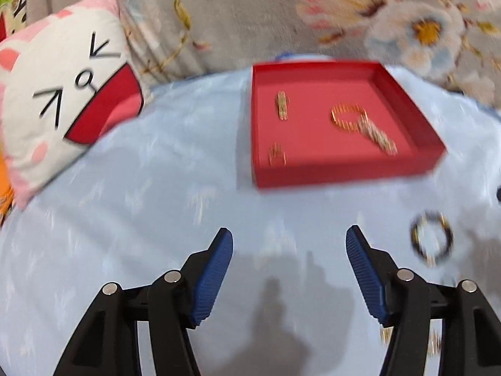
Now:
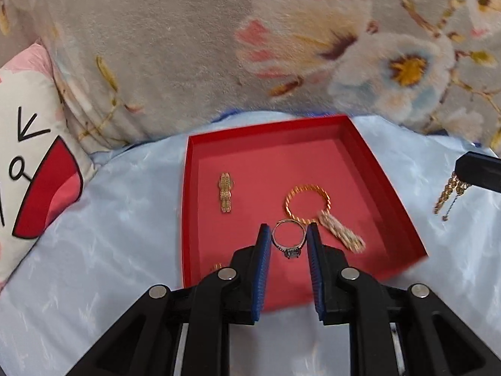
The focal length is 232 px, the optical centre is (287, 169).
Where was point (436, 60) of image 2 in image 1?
[449, 26]
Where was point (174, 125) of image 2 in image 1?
[234, 62]
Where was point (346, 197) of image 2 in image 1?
[379, 118]
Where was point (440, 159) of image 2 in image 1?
[457, 109]
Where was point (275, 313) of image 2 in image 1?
[322, 188]
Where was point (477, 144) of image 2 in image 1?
[490, 108]
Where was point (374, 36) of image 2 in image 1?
[399, 3]
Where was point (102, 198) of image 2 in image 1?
[165, 109]
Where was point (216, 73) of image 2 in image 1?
[277, 21]
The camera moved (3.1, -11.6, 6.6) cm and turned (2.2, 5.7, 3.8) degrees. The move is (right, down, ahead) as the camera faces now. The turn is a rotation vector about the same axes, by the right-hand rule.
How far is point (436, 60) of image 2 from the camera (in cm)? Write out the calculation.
In image 1: (449, 26)
Lens distortion: too large to triangulate
Estimated depth ≈ 28.2 cm
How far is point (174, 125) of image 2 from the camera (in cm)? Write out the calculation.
In image 1: (234, 62)
Lens distortion: too large to triangulate
Estimated depth ≈ 36.1 cm
